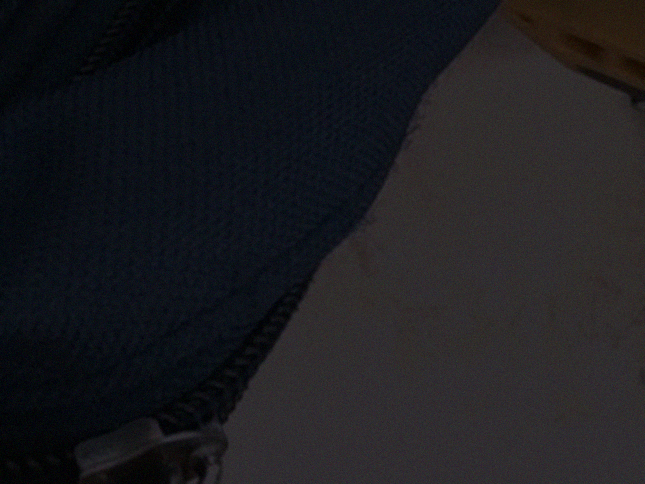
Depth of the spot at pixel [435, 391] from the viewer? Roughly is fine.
23 centimetres.
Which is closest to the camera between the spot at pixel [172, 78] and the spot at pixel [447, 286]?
The spot at pixel [172, 78].
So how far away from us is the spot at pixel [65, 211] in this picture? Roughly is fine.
8 centimetres.
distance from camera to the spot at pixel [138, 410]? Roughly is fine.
8 centimetres.
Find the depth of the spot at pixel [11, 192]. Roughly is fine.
8 centimetres.
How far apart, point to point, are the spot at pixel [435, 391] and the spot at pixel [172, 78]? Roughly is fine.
15 centimetres.
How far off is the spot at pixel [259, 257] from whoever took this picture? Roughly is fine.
8 centimetres.
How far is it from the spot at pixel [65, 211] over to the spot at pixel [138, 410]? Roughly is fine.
2 centimetres.
